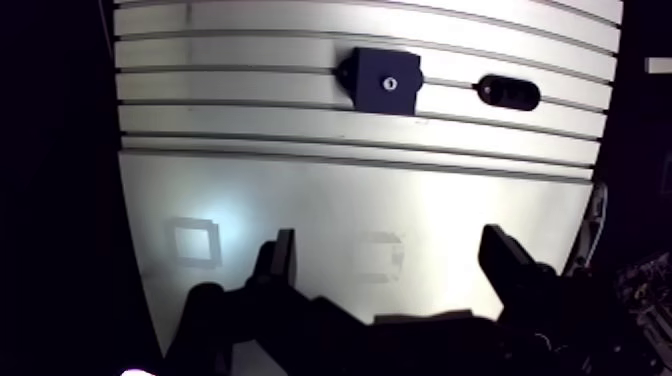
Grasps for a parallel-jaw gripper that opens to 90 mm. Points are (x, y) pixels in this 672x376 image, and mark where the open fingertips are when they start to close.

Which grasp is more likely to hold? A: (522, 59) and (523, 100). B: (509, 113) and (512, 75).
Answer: B

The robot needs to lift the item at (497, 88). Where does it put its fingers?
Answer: [[504, 123], [517, 65]]

